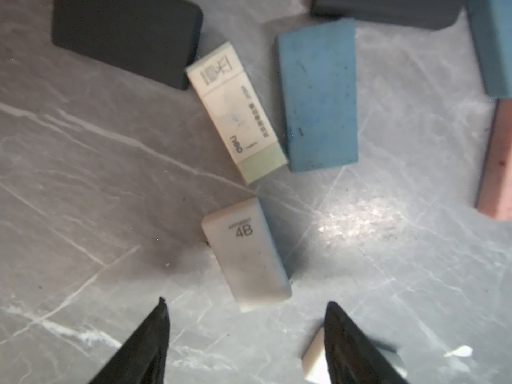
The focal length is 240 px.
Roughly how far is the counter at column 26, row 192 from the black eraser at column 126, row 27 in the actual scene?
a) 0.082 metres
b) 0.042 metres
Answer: a
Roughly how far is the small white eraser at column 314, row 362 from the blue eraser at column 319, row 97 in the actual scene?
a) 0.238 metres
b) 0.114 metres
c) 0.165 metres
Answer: b
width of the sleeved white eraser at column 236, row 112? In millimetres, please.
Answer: 17 millimetres
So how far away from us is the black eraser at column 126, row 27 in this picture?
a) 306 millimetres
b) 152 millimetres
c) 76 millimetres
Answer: c
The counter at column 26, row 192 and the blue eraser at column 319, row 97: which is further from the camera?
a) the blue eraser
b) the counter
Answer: b
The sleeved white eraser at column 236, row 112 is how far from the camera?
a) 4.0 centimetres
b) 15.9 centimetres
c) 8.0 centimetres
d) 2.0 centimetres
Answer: c
